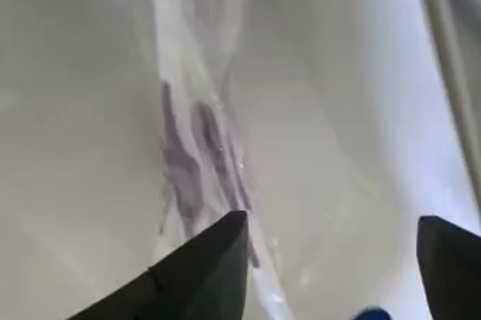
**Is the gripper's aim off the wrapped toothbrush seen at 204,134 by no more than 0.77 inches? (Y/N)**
N

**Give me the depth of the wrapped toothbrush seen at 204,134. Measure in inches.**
7 inches

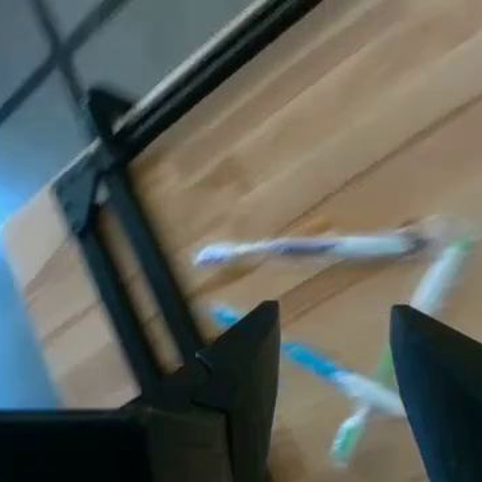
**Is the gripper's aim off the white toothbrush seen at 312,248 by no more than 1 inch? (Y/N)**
N

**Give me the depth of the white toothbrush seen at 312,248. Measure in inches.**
13 inches

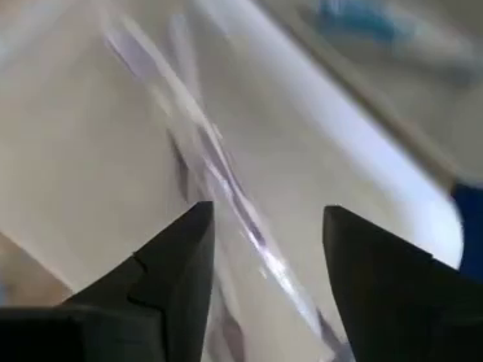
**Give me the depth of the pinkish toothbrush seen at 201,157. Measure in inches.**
9 inches

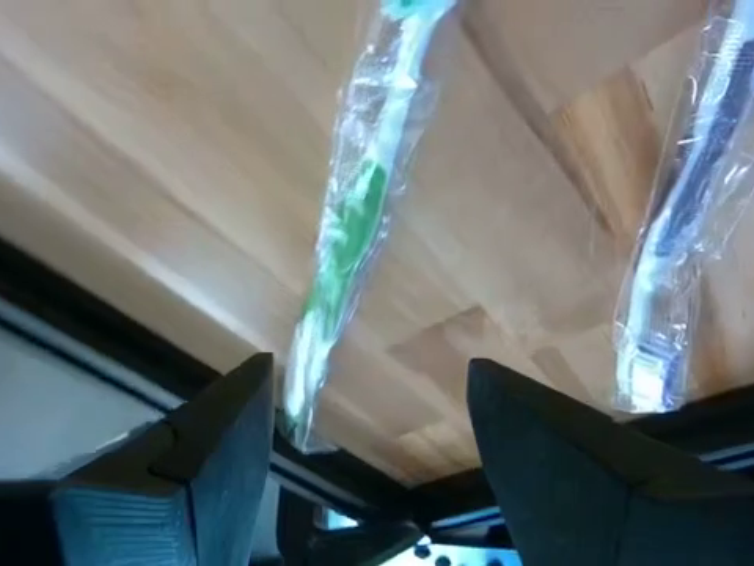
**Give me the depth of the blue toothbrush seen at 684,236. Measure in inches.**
5 inches

